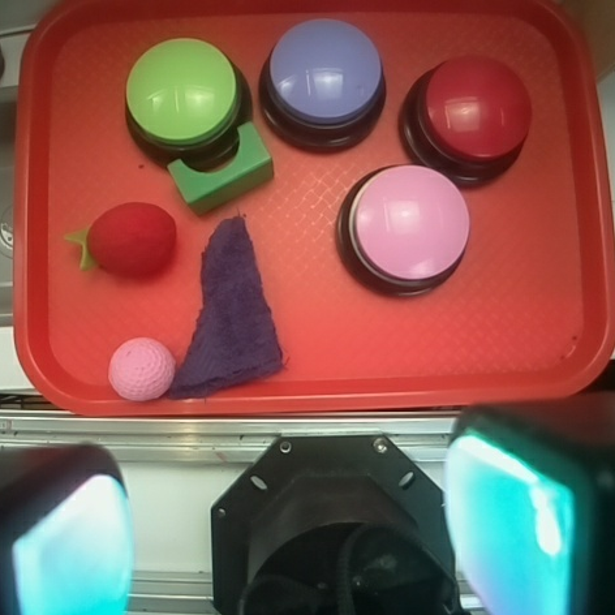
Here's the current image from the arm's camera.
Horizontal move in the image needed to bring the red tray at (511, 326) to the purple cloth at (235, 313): left.
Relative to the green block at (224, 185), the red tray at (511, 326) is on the right in the image.
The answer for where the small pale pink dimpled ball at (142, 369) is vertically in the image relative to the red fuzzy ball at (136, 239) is down.
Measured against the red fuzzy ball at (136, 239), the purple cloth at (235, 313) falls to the right in the image.
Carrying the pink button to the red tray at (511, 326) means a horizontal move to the right in the frame.
